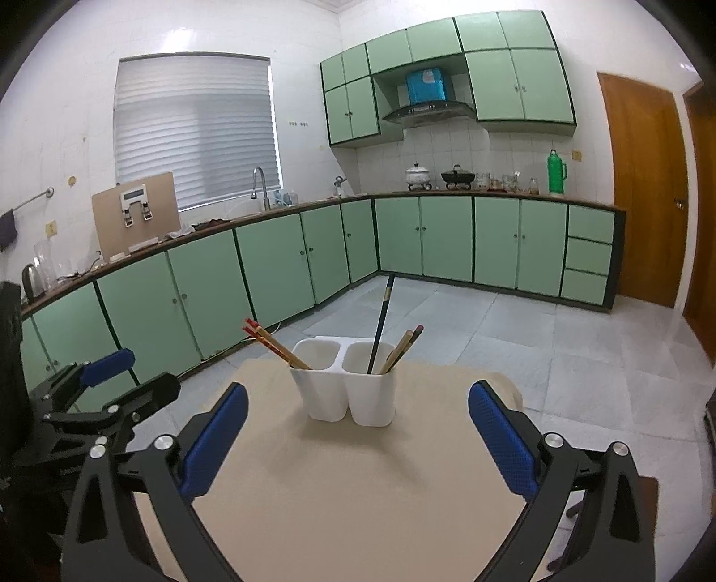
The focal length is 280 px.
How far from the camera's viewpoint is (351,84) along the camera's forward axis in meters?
2.046

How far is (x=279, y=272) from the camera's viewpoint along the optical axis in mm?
1742

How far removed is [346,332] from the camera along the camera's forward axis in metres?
1.699

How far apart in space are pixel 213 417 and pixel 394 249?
246.8cm

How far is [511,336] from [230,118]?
2.567 m

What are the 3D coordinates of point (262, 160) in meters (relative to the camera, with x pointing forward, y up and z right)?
(2.008, 1.224, -0.812)

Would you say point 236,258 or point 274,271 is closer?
point 236,258

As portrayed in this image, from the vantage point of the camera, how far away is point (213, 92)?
1.462m

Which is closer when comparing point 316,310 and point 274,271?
point 274,271

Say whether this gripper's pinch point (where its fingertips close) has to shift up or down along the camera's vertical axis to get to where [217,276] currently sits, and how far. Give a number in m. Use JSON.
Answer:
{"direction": "up", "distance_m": 0.195}

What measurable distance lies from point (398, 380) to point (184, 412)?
46.46 inches

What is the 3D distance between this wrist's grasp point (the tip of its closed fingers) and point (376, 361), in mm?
271

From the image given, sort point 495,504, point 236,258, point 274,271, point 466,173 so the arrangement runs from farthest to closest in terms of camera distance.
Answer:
point 466,173 > point 274,271 > point 236,258 > point 495,504

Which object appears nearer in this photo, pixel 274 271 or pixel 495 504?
pixel 495 504

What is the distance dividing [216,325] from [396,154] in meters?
2.375

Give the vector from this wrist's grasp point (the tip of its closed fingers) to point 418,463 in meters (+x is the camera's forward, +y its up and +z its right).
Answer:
(0.193, -0.179, 0.081)

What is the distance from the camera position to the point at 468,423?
369mm

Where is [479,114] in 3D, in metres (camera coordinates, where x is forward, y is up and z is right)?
(1.553, 1.429, 0.912)

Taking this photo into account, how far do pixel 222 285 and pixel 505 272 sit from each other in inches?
76.89

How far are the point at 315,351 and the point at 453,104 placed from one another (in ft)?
7.139

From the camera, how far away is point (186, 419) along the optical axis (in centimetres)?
104.7

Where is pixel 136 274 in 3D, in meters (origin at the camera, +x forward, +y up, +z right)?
(1.047, 0.151, -1.109)

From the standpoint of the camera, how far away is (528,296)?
71.22 inches

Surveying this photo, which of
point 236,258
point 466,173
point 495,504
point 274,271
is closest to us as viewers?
point 495,504

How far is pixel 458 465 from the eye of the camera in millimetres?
306

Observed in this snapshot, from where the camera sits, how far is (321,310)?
206.5 cm

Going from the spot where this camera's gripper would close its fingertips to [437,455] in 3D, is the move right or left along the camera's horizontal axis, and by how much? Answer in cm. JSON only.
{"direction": "right", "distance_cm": 10.9}
